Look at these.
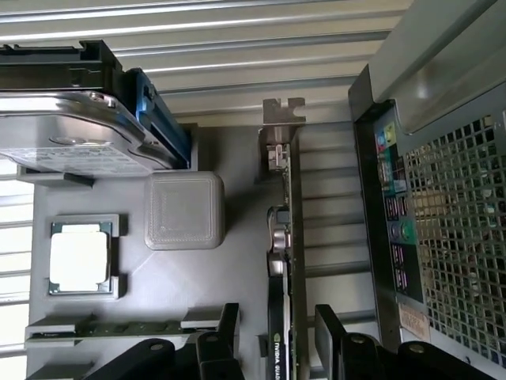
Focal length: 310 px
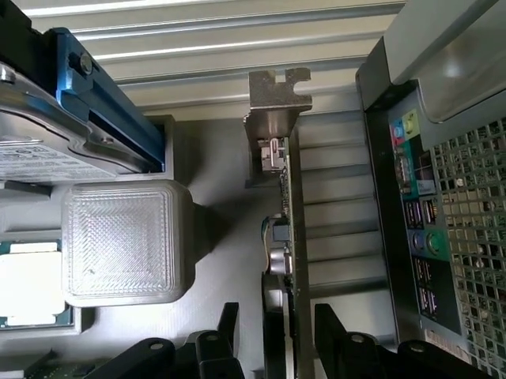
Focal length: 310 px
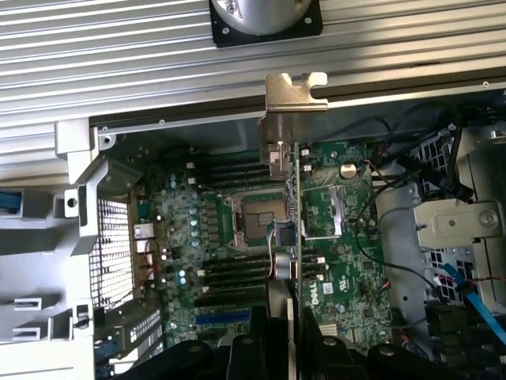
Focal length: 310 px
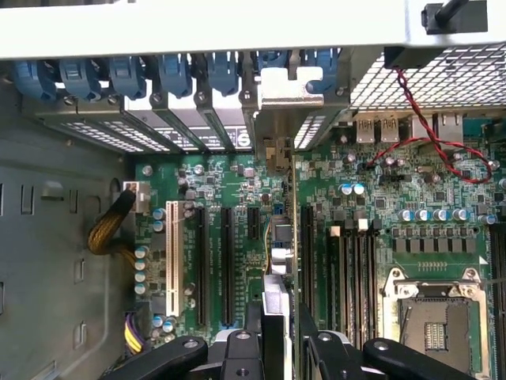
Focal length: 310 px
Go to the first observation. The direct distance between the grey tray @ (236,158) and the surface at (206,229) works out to 6 inches.
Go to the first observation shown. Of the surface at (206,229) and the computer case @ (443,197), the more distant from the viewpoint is the computer case @ (443,197).
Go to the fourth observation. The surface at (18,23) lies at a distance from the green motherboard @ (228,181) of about 7 inches.
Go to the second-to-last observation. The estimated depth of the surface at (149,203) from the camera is 16 inches.
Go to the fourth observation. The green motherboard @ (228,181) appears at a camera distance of 10 inches.
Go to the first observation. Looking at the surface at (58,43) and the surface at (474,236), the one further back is the surface at (58,43).
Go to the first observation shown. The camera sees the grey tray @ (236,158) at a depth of 10 inches.
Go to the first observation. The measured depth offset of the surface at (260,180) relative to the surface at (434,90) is 2 inches.
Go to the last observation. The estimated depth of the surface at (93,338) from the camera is 8 inches.
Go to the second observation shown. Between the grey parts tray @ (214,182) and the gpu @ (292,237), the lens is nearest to the gpu.
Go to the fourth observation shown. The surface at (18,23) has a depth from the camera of 4 inches.
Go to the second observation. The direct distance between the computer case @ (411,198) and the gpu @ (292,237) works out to 4 inches.
